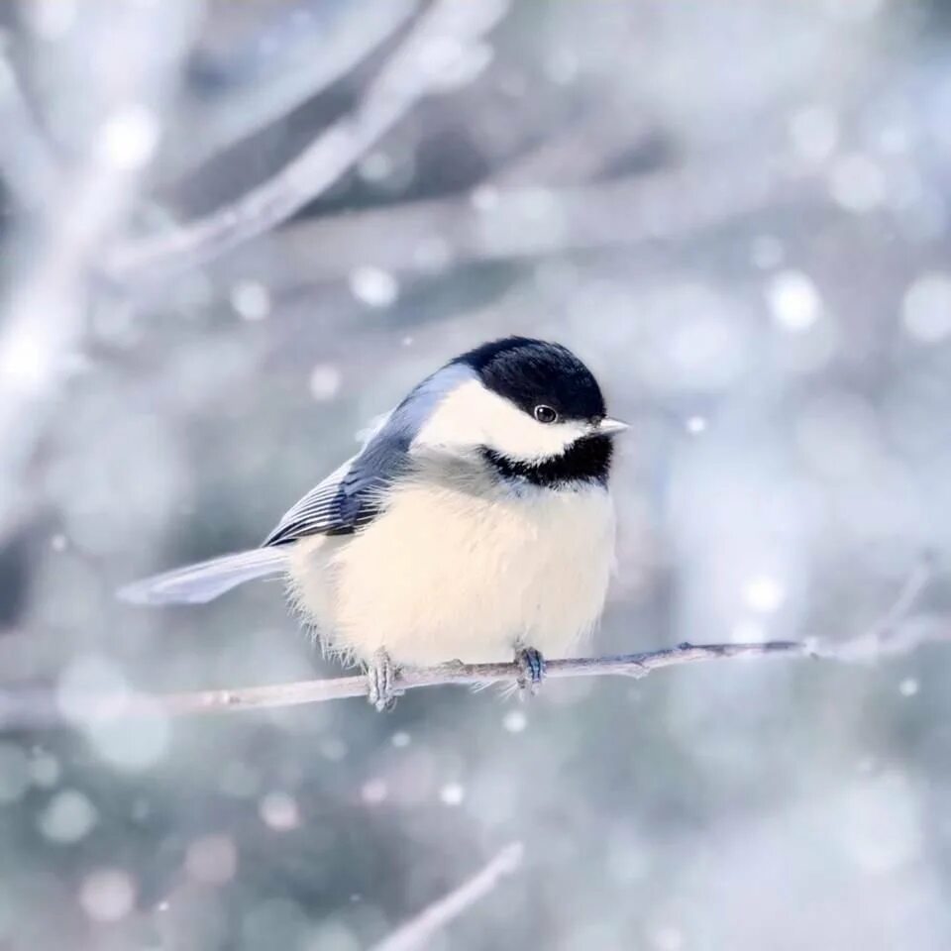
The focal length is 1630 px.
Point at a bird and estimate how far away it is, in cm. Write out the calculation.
Pixel: (448, 527)
Edges: (135, 602), (626, 428)
Apparent size = √((626 − 135)² + (602 − 428)²) = 521 px
Physical size ≈ 11.3 cm
Distance = focal length × physical size / apparent size = 1630 × 11.3 / 521 = 35.4 cm
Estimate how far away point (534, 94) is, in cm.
45.5
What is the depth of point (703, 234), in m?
0.464
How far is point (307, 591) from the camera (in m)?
0.373
